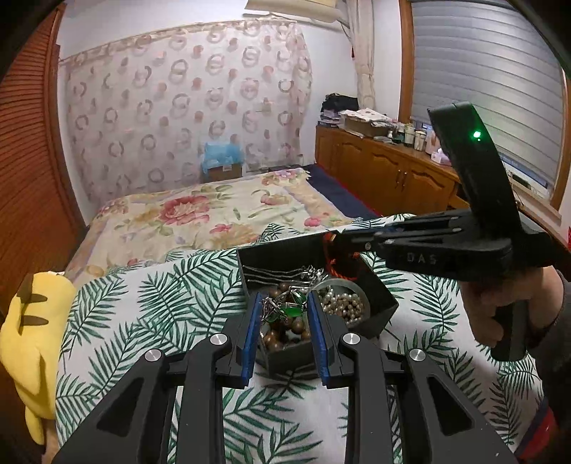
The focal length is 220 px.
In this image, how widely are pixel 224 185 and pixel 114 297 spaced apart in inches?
43.07

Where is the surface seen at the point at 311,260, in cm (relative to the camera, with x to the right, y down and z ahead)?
(3.4, 2.2, 27.9)

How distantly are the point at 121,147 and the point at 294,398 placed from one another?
2.110 m

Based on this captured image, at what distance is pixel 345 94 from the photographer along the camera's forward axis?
186.5 centimetres

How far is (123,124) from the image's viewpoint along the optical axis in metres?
1.273

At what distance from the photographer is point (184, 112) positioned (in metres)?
1.494

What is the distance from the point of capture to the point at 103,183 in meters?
1.443

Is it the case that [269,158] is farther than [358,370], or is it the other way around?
[269,158]

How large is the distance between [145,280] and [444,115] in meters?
0.361

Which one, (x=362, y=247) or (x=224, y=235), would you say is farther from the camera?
(x=224, y=235)

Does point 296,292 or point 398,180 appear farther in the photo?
point 398,180

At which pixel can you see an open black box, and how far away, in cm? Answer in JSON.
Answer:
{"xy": [378, 298], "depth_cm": 20.7}

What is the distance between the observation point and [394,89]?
1439 mm

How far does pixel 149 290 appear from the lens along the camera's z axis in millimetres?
254

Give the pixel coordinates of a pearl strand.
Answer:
(344, 303)

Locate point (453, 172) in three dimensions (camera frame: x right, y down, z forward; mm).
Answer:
(1000, -422, 975)

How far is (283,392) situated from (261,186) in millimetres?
1159

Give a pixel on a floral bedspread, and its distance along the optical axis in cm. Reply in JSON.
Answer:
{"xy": [213, 210], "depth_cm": 101.8}

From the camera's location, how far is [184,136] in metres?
1.612

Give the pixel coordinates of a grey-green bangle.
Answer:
(340,283)

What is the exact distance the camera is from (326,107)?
6.151ft

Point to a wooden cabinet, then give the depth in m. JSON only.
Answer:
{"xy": [385, 171], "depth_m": 1.428}

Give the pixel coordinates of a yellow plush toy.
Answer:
(32, 331)
